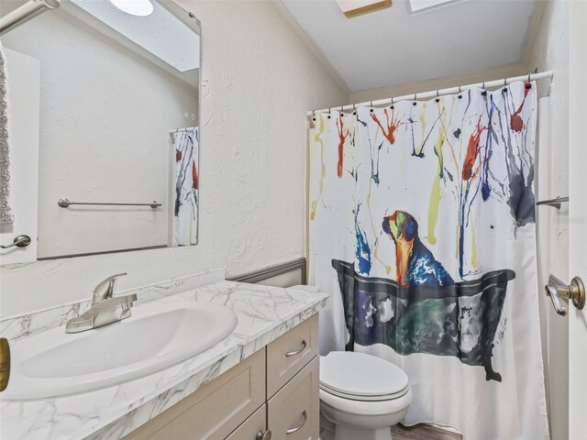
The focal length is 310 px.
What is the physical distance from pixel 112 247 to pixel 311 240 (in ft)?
4.33

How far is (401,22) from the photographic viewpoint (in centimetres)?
188

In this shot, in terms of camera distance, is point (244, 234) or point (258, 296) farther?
point (244, 234)

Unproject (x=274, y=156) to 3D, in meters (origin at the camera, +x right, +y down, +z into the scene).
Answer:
(-0.11, -0.37, 1.78)

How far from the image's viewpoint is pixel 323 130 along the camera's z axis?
6.79 feet

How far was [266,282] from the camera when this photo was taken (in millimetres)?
1668

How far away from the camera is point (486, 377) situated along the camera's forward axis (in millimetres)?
1632

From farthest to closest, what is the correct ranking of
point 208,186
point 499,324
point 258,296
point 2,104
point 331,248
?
point 331,248, point 499,324, point 208,186, point 258,296, point 2,104

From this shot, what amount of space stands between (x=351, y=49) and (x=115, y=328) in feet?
7.28

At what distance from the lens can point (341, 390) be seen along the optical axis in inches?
53.6

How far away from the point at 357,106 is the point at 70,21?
151cm

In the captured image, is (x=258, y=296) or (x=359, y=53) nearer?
(x=258, y=296)

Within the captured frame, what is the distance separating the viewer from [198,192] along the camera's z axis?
48.9 inches

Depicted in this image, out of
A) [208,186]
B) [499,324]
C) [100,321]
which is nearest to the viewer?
[100,321]

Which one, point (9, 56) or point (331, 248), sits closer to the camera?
point (9, 56)

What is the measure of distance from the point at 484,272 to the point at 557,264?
0.31 m

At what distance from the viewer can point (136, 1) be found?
105 centimetres

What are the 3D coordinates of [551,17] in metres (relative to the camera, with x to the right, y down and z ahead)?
(1.25, -0.98, 1.48)

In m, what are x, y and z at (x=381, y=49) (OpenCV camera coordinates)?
(0.62, -1.21, 2.19)

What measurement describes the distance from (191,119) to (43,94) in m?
0.49

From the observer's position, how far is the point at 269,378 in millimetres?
818

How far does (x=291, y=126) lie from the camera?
6.47 feet

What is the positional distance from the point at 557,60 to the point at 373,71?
1350 mm
